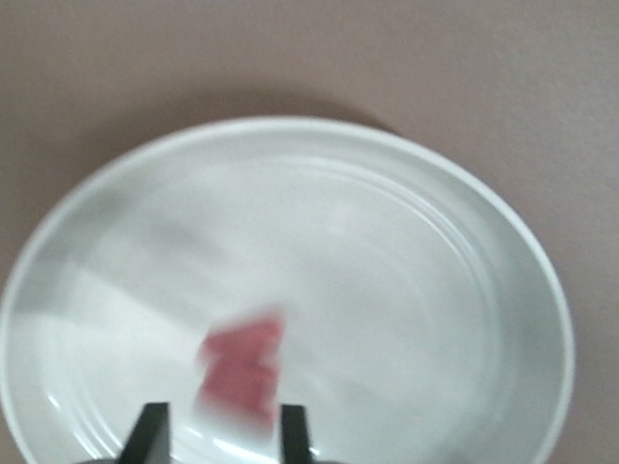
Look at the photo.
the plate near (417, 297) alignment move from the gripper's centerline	Right by 6.6 cm, then up by 3.2 cm.
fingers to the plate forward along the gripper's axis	4.3 cm.
